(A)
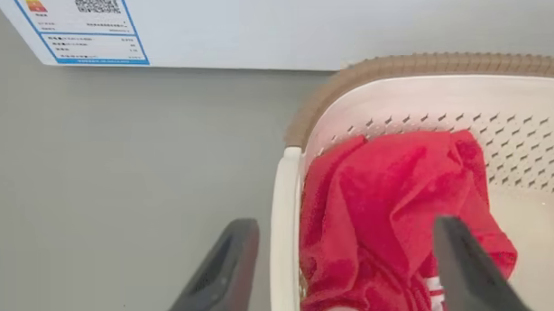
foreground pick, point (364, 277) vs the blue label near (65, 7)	point (364, 277)
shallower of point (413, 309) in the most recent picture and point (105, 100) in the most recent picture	point (413, 309) in the most recent picture
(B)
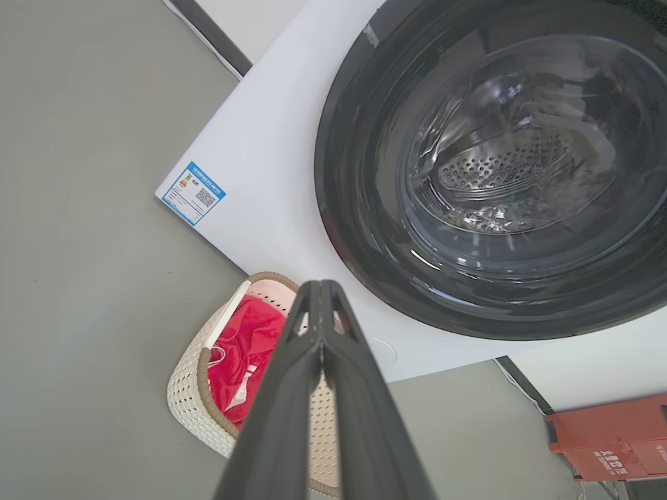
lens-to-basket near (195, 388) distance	15.2 in
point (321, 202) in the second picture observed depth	18.3 in
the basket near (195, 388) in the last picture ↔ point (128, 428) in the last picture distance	5.3 in
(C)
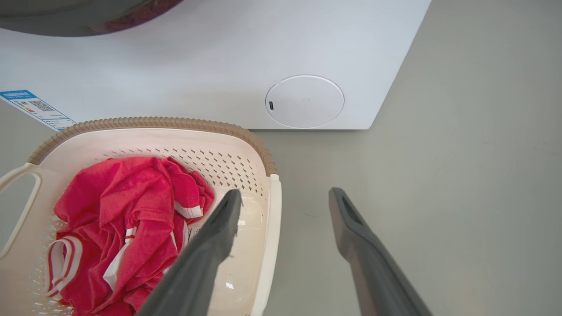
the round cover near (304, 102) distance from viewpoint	10.4 in
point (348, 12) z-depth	6.6 in
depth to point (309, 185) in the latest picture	13.4 in
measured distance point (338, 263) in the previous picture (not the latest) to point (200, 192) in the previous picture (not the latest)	9.9 in
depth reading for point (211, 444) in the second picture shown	16.7 in
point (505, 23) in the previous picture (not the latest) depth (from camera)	12.1 in
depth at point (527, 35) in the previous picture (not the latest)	12.4 in
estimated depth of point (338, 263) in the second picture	22.3 in
